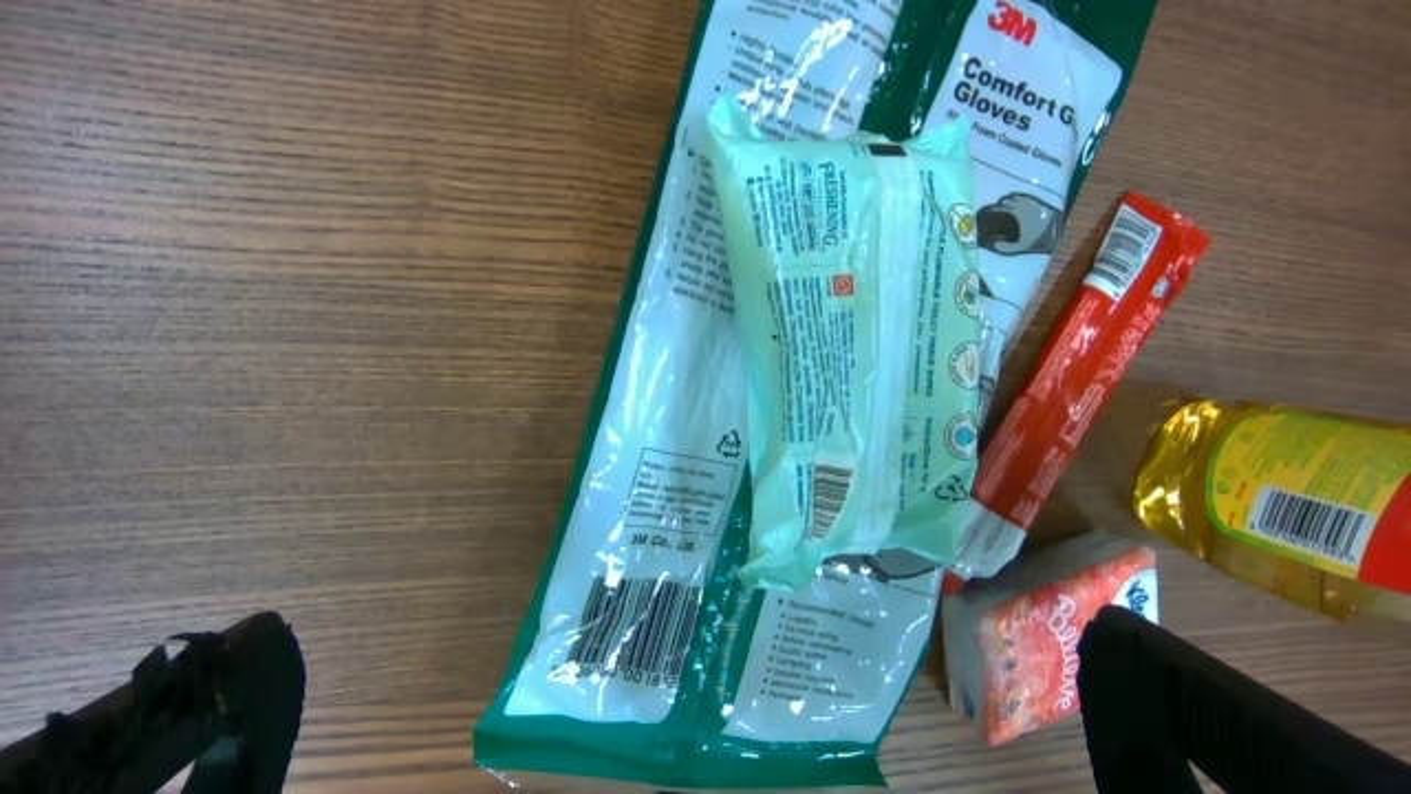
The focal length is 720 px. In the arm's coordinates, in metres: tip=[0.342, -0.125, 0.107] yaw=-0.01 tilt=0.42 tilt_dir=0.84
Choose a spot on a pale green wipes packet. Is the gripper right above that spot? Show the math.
Pale green wipes packet: pixel (849, 217)
Where the gripper would land: (596, 468)
Error right in the picture ≈ 0.060 m
Error up in the picture ≈ 0.067 m
Picture right, in the arm's axes = (cos(yaw), sin(yaw)) = (cos(-0.01), sin(-0.01)) = (1.000, -0.010)
Picture up, in the arm's axes = (-sin(yaw), cos(yaw)) = (0.010, 1.000)
Move = error right × picture right + error up × picture up = 0.060 × (1.000, -0.010) + 0.067 × (0.010, 1.000) = (0.061, 0.066) m
Target = tip + move = (0.342, -0.125) + (0.061, 0.066) = (0.403, -0.059) m
Length of the move = √(0.061² + 0.066²) = 0.090 m
Lined up (within 0.02 m)? 0.090 ≥ 0.02, so no
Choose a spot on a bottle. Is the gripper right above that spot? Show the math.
Bottle: pixel (1271, 481)
Where the gripper would land: (596, 468)
Error right in the picture ≈ 0.214 m
Error up in the picture ≈ -0.011 m
Picture right, in the arm's axes = (cos(yaw), sin(yaw)) = (cos(-0.01), sin(-0.01)) = (1.000, -0.010)
Picture up, in the arm's axes = (-sin(yaw), cos(yaw)) = (0.010, 1.000)
Move = error right × picture right + error up × picture up = 0.214 × (1.000, -0.010) + (-0.011) × (0.010, 1.000) = (0.214, -0.013) m
Target = tip + move = (0.342, -0.125) + (0.214, -0.013) = (0.556, -0.138) m
Length of the move = √(0.214² + (-0.013)²) = 0.214 m
Lined up (within 0.02 m)? 0.214 ≥ 0.02, so no
